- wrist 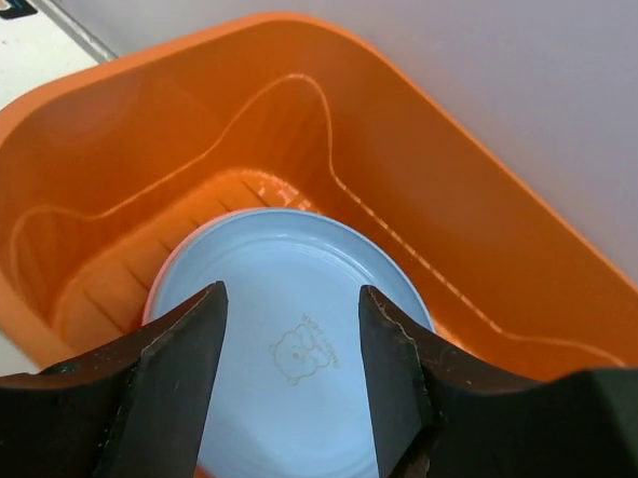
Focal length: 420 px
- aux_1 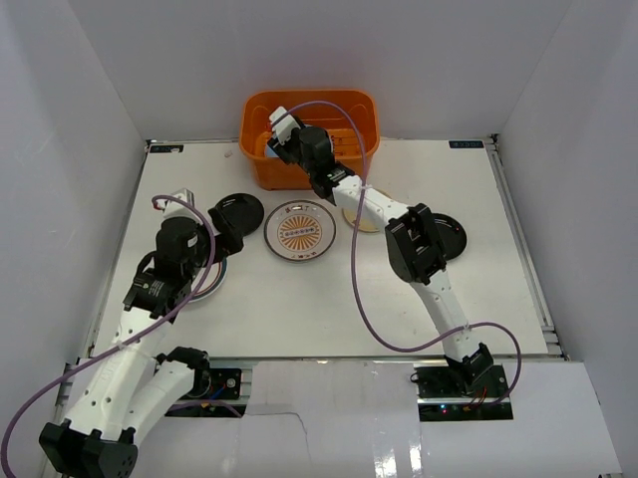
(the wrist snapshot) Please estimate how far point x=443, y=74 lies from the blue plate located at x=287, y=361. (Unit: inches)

8.6 inches.

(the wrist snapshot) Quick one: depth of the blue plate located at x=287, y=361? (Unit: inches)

10.6 inches.

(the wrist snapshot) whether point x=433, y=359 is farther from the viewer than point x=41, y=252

Nope.

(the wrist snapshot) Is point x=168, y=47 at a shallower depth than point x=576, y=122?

Yep.

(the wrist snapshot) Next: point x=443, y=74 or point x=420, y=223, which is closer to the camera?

Point x=443, y=74.

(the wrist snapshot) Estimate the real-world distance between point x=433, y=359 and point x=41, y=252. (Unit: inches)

8.1 inches.

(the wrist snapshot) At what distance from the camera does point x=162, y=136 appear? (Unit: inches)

9.8 inches.

